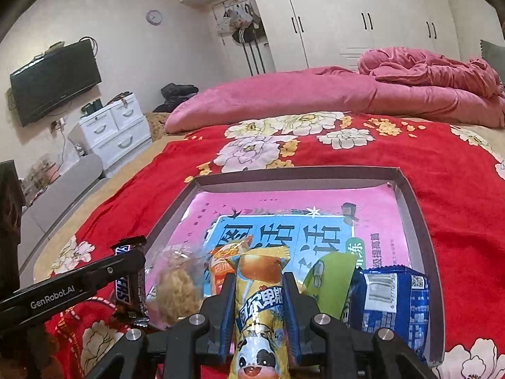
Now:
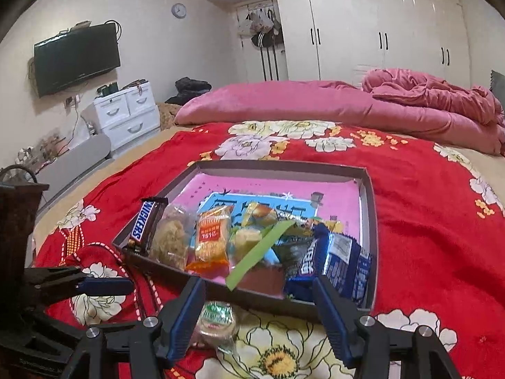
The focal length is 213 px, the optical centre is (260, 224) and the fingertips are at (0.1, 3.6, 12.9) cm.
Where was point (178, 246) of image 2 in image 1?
[189, 306]
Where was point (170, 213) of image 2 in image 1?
[171, 260]
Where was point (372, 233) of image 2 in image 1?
[427, 254]
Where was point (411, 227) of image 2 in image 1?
[459, 236]
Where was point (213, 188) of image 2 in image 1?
[221, 210]
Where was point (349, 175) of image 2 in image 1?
[380, 177]
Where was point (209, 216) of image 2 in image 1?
[224, 257]
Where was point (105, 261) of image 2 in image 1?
[108, 320]
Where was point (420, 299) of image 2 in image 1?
[477, 326]
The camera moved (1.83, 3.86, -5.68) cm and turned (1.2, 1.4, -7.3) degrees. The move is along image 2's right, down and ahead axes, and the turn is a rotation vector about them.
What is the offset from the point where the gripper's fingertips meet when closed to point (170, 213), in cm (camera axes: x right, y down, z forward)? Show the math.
In image 1: (171, 260)
Lens distortion: small
Without the rotation = (171, 260) rotated by (-1.2, -1.4, 7.3) degrees = (160, 253)
Parallax in y = 253 - 213 = 40 px
Pixels from centre = 253 - 224 = 29 px
Depth = (focal length * move down - pixels from centre * move ahead) / parallax = (213 * 3.86 - 29 * (-5.68)) / 40 = (822.18 - (-164.72)) / 40 = 986.9 / 40 = 24.7 cm
Right of the camera: about -11.2 cm
Down from the camera: about -1.3 cm
Offset = (right, down, depth) - fingertips = (-11.2, -1.3, 24.7) - (0.1, 3.6, 12.9) = (-11.3, -4.9, 11.8) cm
Between the fingers? no
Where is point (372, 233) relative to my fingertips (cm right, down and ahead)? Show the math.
In image 1: (427, 254)
Lens distortion: too large to triangulate
Depth: about 19.9 cm
Right of the camera: about 11.7 cm
Down from the camera: about 1.0 cm
Offset = (right, down, depth) - fingertips = (11.7, 1.0, 19.9) - (0.1, 3.6, 12.9) = (11.6, -2.6, 7.0) cm
Between the fingers? no
